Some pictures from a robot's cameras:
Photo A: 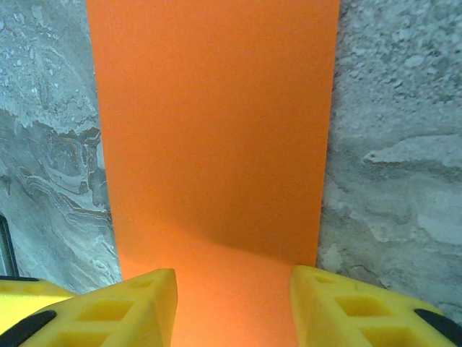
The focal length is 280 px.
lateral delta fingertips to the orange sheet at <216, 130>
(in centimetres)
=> Looks like 0.6 cm left.
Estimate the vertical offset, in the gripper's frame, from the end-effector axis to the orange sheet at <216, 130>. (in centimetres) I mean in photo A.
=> The orange sheet at <216, 130> is 4.5 cm up.
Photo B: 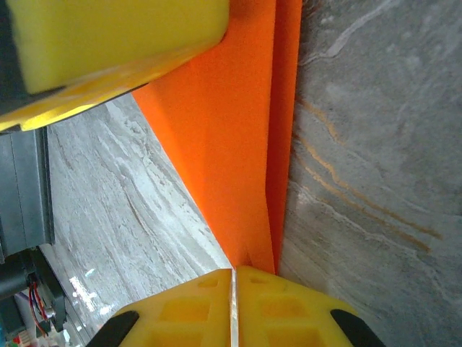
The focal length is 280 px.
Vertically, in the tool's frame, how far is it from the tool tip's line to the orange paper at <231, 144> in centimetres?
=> You need 4.5 cm up.
